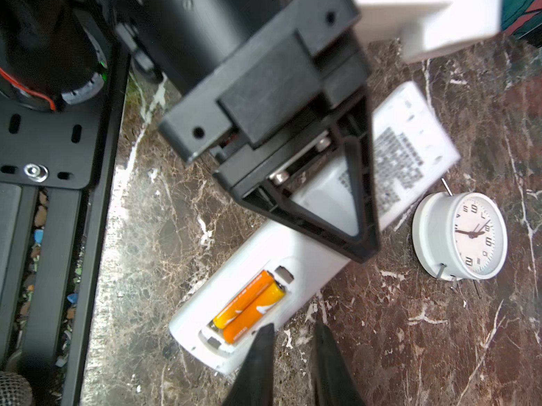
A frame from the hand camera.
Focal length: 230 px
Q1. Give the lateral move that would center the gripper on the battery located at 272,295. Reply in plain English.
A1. The left/right gap between the gripper fingers and the battery located at 272,295 measures 0.4 inches to the left.

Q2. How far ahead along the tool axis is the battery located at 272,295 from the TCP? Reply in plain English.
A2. Along the tool axis, the battery located at 272,295 sits beyond the tool tip by 1.3 inches.

